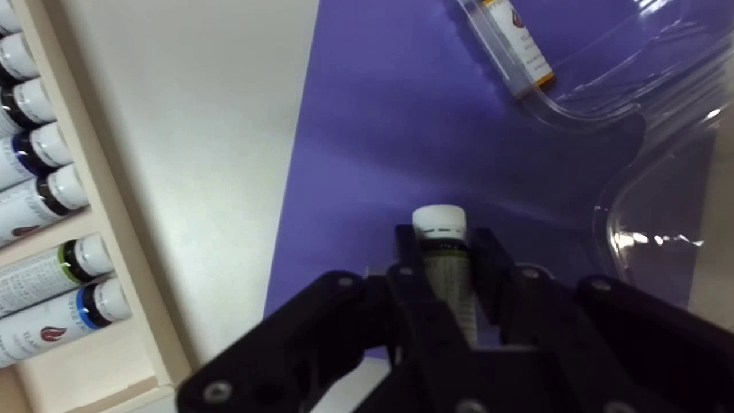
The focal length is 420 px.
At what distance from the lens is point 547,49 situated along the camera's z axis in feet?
0.830

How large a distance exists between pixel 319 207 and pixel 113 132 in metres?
0.120

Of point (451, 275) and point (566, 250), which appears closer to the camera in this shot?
point (451, 275)

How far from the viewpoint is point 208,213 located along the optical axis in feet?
0.778

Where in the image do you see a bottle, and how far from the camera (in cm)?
[450, 279], 15.8 cm

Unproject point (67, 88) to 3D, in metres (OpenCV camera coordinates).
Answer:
(-0.156, -0.062, 0.218)

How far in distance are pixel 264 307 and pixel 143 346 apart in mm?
65

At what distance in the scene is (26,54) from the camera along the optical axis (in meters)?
0.209

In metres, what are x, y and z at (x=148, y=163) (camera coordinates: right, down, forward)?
(-0.123, -0.025, 0.234)

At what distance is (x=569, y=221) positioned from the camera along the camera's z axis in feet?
0.837

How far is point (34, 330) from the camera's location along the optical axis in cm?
20.3

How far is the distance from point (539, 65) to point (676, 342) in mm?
174

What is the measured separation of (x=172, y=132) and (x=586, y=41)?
0.820 ft

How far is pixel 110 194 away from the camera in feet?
0.726

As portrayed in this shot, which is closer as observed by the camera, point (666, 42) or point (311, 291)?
point (311, 291)

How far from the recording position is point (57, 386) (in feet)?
0.729

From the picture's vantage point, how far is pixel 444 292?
15.6 cm

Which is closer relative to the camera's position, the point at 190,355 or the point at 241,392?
the point at 241,392
